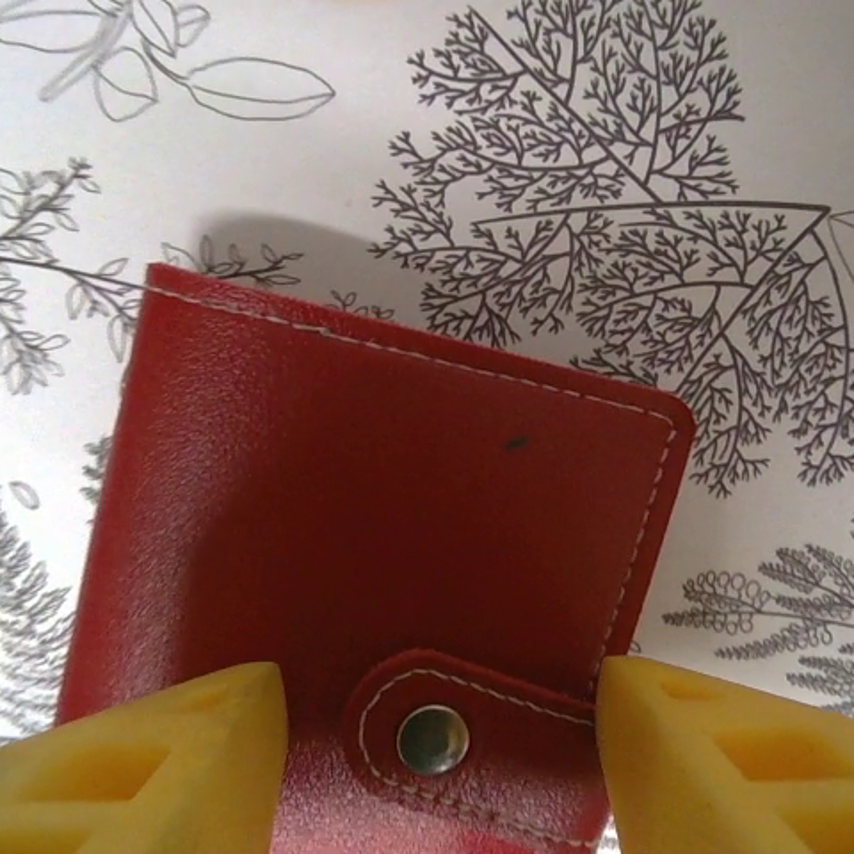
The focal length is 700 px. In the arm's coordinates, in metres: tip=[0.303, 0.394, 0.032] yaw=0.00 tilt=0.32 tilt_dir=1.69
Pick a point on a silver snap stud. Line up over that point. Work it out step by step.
Silver snap stud: pixel (433, 739)
Where the gripper would land: (442, 691)
Error right in the image: about -0.001 m
Error up in the image: about -0.006 m
Image right, in the arm's axes = (cos(yaw), sin(yaw)) = (cos(0.00), sin(0.00)) = (1.000, 0.000)
Image up, in the arm's axes = (-sin(yaw), cos(yaw)) = (0.000, 1.000)
Move = error right * image right + error up * image up = -0.001 * (1.000, 0.000) + (-0.006) * (0.000, 1.000) = (-0.001, -0.006) m
Target = tip + move = (0.303, 0.394) + (-0.001, -0.006) = (0.302, 0.388) m
Length of the move = sqrt((-0.001)^2 + (-0.006)^2) = 0.006 m
Lined up before the move (within 0.02 m)? 0.006 < 0.02, so yes
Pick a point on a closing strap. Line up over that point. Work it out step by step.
Closing strap: pixel (500, 703)
Where the gripper would land: (442, 691)
Error right in the image: about 0.008 m
Error up in the image: about -0.002 m
Image right, in the arm's axes = (cos(yaw), sin(yaw)) = (cos(0.00), sin(0.00)) = (1.000, 0.000)
Image up, in the arm's axes = (-sin(yaw), cos(yaw)) = (0.000, 1.000)
Move = error right * image right + error up * image up = 0.008 * (1.000, 0.000) + (-0.002) * (0.000, 1.000) = (0.008, -0.002) m
Target = tip + move = (0.303, 0.394) + (0.008, -0.002) = (0.311, 0.392) m
Length of the move = sqrt(0.008^2 + (-0.002)^2) = 0.008 m
Lined up before the move (within 0.02 m)? 0.008 < 0.02, so yes
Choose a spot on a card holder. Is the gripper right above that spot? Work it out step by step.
Card holder: pixel (376, 516)
Where the gripper would land: (442, 691)
Error right in the image: about -0.008 m
Error up in the image: about 0.024 m
Image right, in the arm's axes = (cos(yaw), sin(yaw)) = (cos(0.00), sin(0.00)) = (1.000, 0.000)
Image up, in the arm's axes = (-sin(yaw), cos(yaw)) = (0.000, 1.000)
Move = error right * image right + error up * image up = -0.008 * (1.000, 0.000) + 0.024 * (0.000, 1.000) = (-0.008, 0.024) m
Target = tip + move = (0.303, 0.394) + (-0.008, 0.024) = (0.295, 0.418) m
Length of the move = sqrt((-0.008)^2 + 0.024^2) = 0.025 m
Lined up (within 0.02 m)? 0.025 >= 0.02, so no
